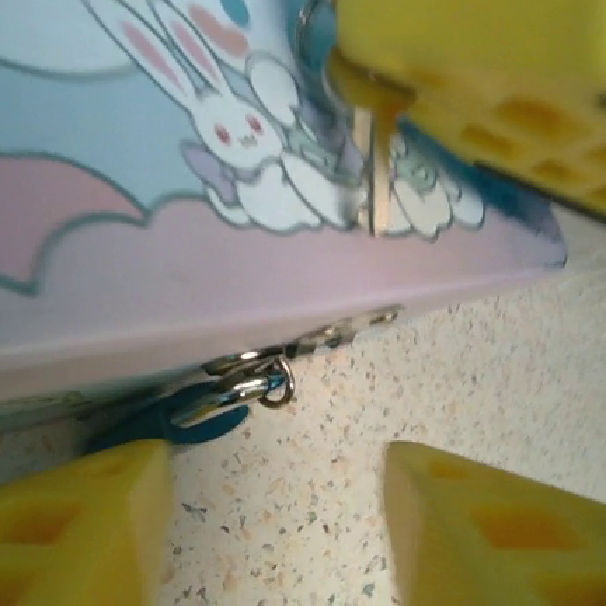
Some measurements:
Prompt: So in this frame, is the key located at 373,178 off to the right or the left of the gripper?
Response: right

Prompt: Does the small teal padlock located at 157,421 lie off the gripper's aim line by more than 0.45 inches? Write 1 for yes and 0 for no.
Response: 1

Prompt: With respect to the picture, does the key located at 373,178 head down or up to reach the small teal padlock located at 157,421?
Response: down

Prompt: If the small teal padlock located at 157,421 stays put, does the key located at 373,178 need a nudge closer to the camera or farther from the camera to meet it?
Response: farther

